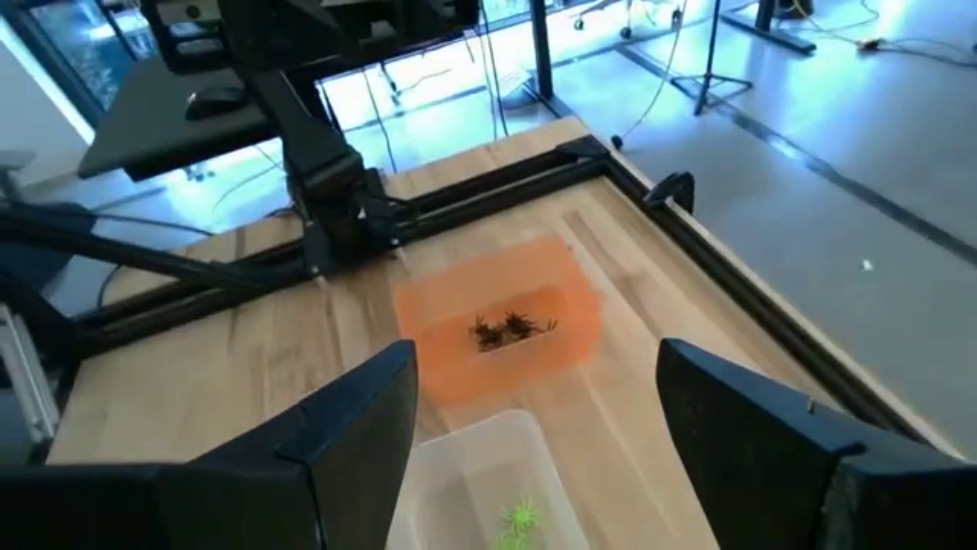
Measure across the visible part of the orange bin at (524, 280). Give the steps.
Actual size ≈ 14.3 cm
Edge pixels: (479, 256), (523, 382)
Size in pixels = sqrt((523 - 479)^2 + (382 - 256)^2) = 133 px
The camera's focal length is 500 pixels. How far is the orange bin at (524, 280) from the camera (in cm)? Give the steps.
Depth = focal length * actual size / size in pixels = 500 * 14.3 / 133 = 53.8 cm
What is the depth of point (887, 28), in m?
2.76
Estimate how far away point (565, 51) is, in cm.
319.7
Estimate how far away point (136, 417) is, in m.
0.53
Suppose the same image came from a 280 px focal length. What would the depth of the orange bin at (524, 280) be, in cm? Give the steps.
Depth = focal length * actual size / size in pixels = 280 * 14.3 / 133 = 30.1 cm
